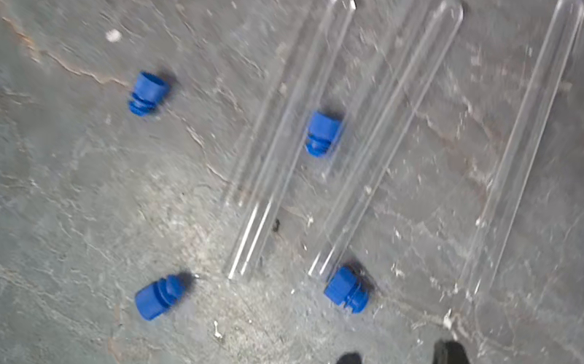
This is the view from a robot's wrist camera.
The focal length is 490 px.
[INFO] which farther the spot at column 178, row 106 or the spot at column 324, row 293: The spot at column 178, row 106
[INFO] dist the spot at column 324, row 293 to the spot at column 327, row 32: 5 inches
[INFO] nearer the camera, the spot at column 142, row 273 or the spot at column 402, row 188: The spot at column 402, row 188
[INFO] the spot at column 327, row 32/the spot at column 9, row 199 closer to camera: The spot at column 327, row 32
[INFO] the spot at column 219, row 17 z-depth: 11 inches
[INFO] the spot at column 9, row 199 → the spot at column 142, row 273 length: 4 inches
